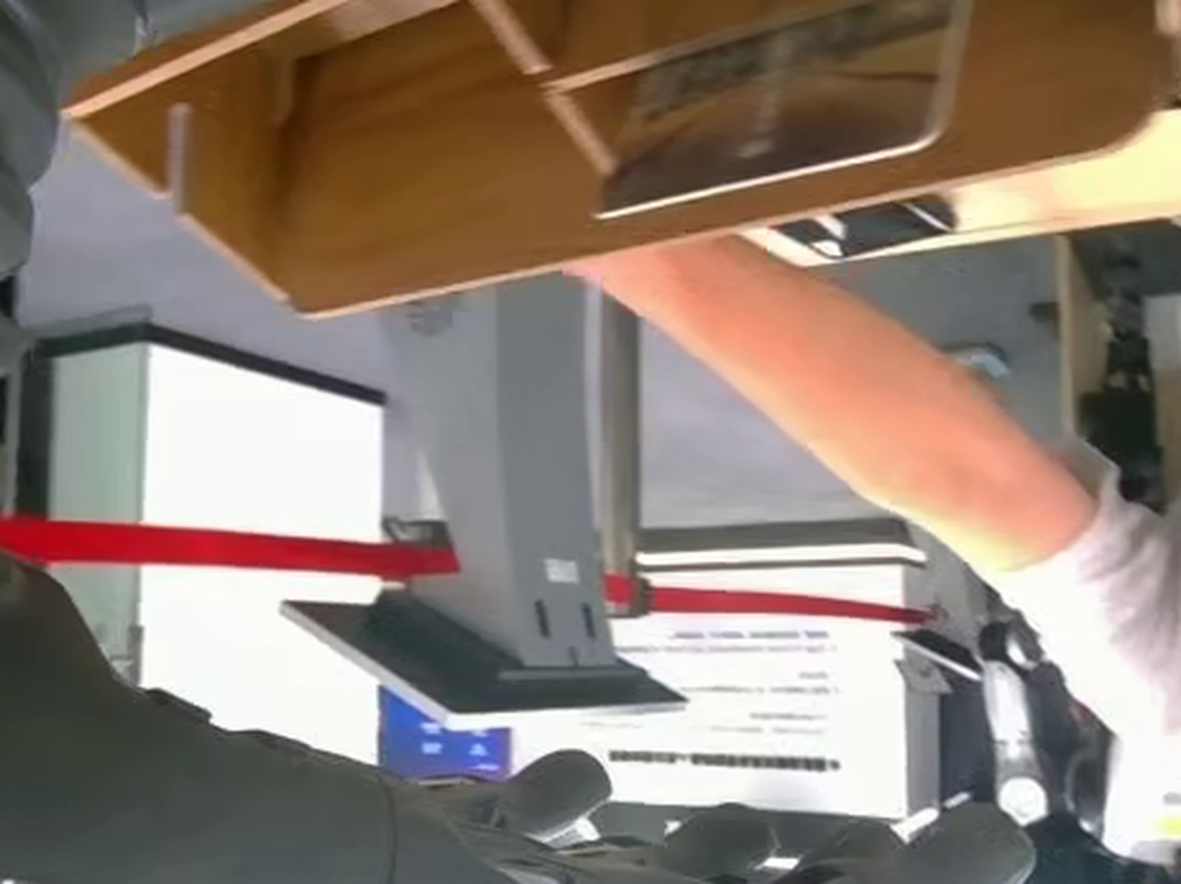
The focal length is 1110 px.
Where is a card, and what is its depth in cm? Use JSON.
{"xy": [775, 90], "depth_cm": 15.9}
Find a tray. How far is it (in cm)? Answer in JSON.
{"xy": [433, 180], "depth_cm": 23.1}
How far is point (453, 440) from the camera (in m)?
1.37
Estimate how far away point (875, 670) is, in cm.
568.3
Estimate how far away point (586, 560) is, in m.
1.43
